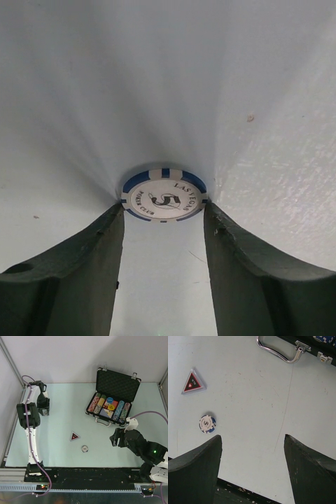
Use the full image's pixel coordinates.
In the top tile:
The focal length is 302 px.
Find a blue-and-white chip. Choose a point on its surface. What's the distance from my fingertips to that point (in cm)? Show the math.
Where the fingertips would meet: at (162, 207), depth ≈ 14.9 cm
Blue-and-white chip: at (164, 193), depth ≈ 13.4 cm
Ahead = object depth − fingertip depth = 13.4 − 14.9 = -1.5 cm
Right of the fingertips ≈ 0.1 cm
Down from the fingertips ≈ -0.8 cm
Straight-line distance = √(ahead² + right² + down²) = √((-1.5)² + 0.1² + (-0.8)²) = 1.7 cm
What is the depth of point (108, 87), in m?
0.094
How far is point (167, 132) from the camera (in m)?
0.110
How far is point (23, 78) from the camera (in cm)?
9.1
